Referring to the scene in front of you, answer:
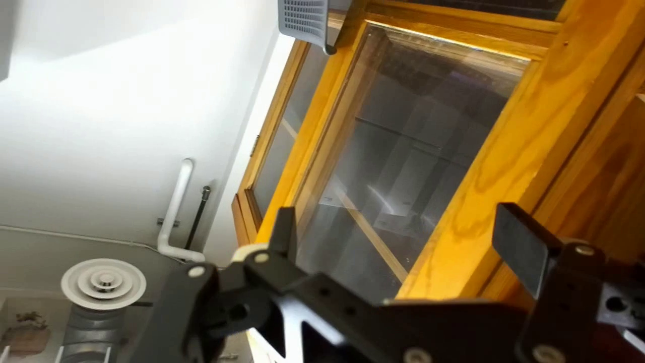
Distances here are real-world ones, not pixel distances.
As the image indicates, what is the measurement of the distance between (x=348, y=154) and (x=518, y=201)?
0.343 m

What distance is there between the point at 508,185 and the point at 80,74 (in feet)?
8.455

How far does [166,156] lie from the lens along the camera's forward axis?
8.657ft

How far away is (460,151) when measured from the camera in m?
0.422

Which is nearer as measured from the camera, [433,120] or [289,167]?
[433,120]

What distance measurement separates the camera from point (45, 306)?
2.640 m

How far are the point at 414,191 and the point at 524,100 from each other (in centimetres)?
17.2

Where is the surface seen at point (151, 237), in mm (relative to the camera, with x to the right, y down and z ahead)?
(-1357, 434, 2902)

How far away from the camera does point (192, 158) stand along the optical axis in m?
2.708

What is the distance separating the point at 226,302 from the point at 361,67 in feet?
1.972

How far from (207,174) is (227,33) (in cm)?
103.1

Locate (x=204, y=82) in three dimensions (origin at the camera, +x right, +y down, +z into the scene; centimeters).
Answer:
(-80.4, -66.3, 247.7)

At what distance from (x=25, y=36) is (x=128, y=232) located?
143.1 cm

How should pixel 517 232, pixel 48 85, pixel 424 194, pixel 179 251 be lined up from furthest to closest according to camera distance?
pixel 179 251, pixel 48 85, pixel 424 194, pixel 517 232

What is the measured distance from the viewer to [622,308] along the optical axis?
11.3 centimetres

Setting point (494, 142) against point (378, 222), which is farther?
point (378, 222)

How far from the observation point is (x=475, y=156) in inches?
15.66

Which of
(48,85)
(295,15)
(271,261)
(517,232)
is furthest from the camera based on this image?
(48,85)

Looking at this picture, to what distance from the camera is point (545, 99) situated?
324 millimetres

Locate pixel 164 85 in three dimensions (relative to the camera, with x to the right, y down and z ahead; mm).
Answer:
(-1045, -626, 2403)

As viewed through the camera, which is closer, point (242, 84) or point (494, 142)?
point (494, 142)

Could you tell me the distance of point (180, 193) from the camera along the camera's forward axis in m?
2.768

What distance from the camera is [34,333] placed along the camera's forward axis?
8.119 feet
